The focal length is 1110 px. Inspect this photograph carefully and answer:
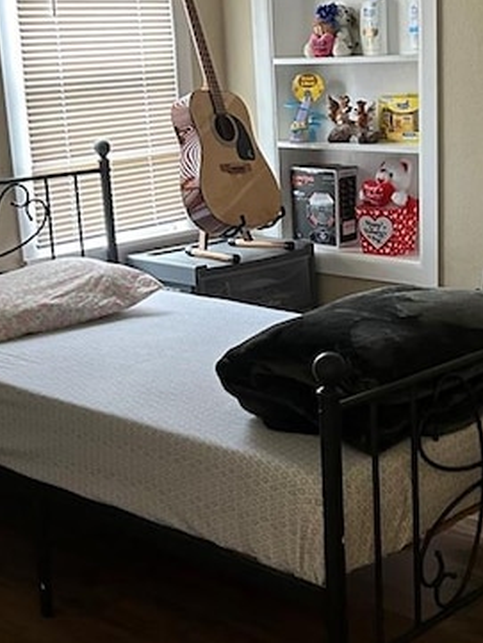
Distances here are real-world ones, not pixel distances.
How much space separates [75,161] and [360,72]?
120 centimetres

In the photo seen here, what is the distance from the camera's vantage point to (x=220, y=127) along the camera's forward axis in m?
4.12

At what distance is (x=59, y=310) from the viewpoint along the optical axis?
3.53 meters

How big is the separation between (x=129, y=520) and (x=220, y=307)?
1118 millimetres

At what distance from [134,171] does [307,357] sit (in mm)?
2276

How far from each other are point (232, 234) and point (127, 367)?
4.36 feet

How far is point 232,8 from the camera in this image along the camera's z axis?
15.2ft

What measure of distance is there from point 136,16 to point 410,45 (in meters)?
1.07

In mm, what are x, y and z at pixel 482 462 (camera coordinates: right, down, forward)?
(562, 329, 2548)

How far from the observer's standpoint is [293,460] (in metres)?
2.32

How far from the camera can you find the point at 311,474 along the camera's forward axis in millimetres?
2271

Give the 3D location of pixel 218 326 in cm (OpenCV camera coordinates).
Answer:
(-7, 2, 343)

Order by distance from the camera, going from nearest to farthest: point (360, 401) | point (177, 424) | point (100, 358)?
point (360, 401) → point (177, 424) → point (100, 358)

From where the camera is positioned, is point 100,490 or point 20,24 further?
point 20,24

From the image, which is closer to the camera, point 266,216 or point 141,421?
point 141,421

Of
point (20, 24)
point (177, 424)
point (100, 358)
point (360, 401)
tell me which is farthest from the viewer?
point (20, 24)

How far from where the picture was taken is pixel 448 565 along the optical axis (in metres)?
3.21

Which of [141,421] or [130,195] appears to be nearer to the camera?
[141,421]

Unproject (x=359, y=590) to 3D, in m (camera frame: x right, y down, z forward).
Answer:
(0.32, 0.74, 3.03)

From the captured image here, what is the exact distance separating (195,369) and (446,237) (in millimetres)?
1460

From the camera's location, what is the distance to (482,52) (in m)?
3.78

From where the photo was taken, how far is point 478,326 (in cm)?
252

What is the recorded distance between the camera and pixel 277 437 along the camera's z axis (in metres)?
2.45
